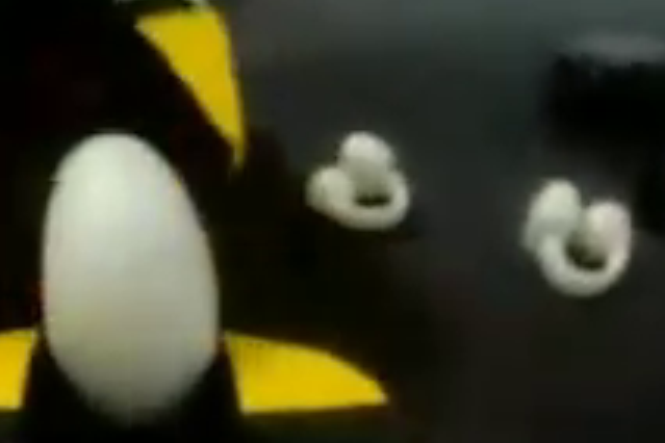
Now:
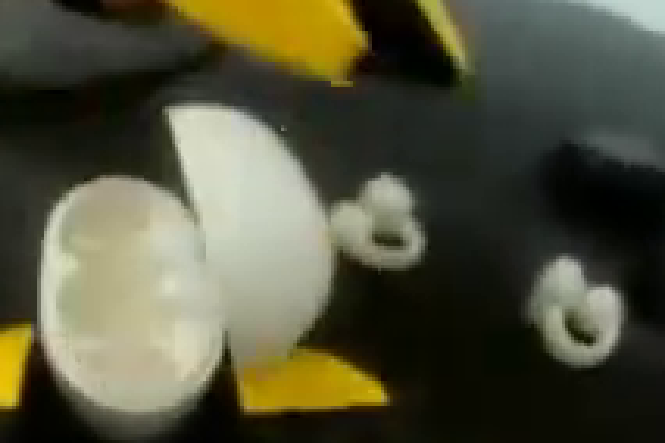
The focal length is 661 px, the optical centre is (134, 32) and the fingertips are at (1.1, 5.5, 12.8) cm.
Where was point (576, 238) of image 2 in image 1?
[575, 153]
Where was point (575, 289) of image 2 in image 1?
[573, 214]
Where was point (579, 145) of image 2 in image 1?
[570, 55]
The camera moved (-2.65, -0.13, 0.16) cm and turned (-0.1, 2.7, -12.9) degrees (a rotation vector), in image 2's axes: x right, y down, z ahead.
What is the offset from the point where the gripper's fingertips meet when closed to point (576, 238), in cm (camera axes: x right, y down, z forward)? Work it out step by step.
Match in image 1: (575, 153)
Lens distortion: too large to triangulate
Depth ≈ 17.1 cm
Right of the camera ≈ 14.2 cm
Down from the camera ≈ 6.7 cm
Offset = (right, down, depth) - fingertips = (14.2, 6.7, 17.1) - (1.1, 5.5, 12.8) = (13.1, 1.2, 4.3) cm
Between the fingers? no
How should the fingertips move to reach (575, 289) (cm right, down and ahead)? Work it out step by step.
Match in image 1: (573, 214)
Lens distortion: too large to triangulate
Depth ≈ 12.5 cm
Right of the camera ≈ 10.7 cm
Down from the camera ≈ 6.2 cm
Offset = (right, down, depth) - fingertips = (10.7, 6.2, 12.5) - (1.1, 5.5, 12.8) = (9.6, 0.7, -0.3) cm
Between the fingers? no
